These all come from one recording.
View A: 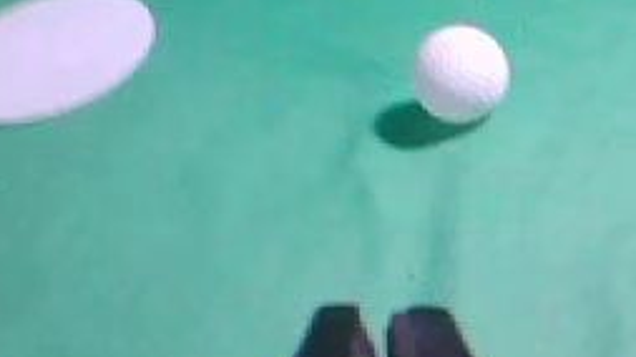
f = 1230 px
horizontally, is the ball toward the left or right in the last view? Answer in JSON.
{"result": "right"}
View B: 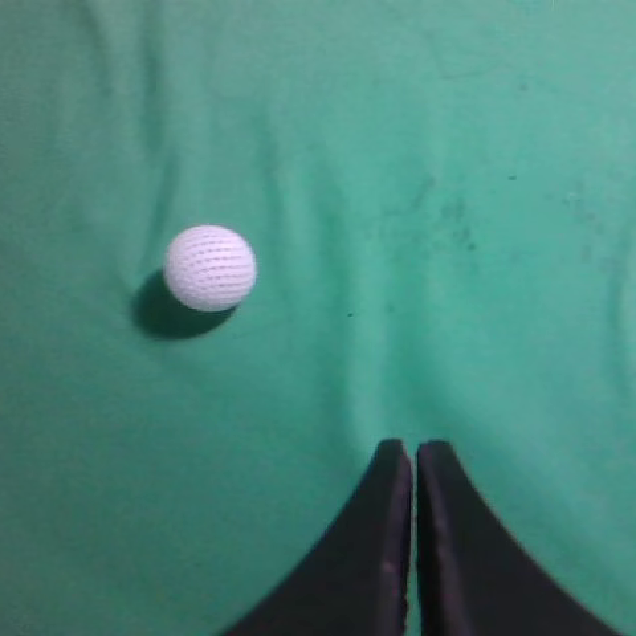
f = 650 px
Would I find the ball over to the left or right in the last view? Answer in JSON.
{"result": "left"}
